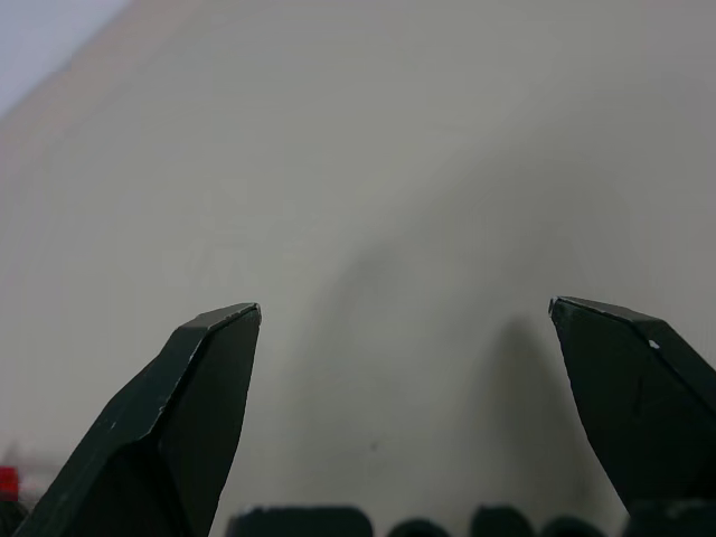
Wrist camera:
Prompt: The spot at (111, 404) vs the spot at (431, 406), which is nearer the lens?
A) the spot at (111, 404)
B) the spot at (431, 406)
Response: A

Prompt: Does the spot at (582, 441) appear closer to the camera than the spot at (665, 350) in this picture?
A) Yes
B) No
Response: B

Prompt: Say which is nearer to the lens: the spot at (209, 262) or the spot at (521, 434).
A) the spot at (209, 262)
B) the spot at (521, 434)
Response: B

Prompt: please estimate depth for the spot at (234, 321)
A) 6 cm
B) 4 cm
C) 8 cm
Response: C

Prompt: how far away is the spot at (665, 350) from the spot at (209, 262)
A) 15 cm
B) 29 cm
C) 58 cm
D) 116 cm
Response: A

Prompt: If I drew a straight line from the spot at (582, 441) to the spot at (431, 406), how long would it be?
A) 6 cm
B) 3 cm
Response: B

